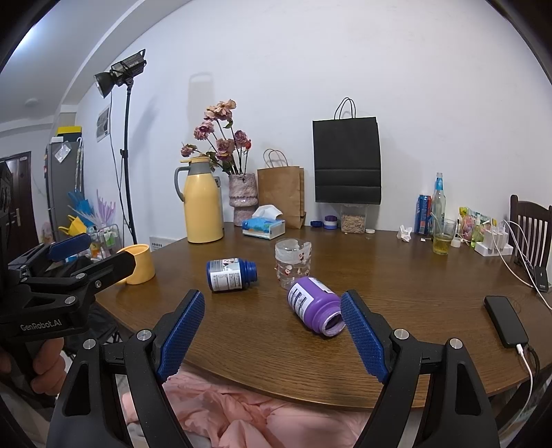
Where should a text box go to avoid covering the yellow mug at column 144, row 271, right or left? Right.
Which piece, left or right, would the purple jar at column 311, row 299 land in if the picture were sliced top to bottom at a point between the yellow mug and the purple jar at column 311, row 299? Right.
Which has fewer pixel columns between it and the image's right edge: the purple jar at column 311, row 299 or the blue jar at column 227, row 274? The purple jar.
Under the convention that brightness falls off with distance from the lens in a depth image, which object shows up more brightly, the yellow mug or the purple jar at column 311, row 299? The purple jar.
